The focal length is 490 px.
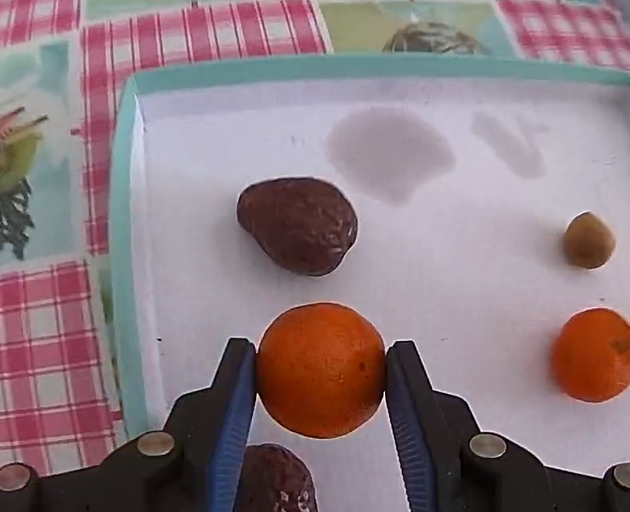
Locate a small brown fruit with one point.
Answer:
[589,237]

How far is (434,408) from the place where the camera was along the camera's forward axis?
8.9 centimetres

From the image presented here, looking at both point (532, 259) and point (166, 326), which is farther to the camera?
point (532, 259)

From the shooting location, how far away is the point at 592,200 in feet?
0.74

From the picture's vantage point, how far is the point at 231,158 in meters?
0.20

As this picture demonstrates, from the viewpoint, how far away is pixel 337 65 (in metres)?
0.20

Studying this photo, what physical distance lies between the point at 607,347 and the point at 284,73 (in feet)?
0.57

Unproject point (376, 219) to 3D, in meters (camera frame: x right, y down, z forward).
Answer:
(0.026, -0.015, 0.201)

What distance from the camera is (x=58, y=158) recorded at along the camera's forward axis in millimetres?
190

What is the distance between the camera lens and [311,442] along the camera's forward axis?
16.5 cm

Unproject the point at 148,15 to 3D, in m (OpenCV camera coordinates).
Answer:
(-0.086, -0.122, 0.217)

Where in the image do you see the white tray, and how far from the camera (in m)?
(465, 80), 0.221 m

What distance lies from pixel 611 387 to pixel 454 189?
0.11 meters

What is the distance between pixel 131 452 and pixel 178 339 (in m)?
0.10

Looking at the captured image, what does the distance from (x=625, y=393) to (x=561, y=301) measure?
2.27 inches

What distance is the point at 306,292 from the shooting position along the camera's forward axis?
18.4 cm

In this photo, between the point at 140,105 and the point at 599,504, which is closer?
the point at 599,504

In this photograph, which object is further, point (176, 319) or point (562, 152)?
point (562, 152)

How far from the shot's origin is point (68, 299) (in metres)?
0.17
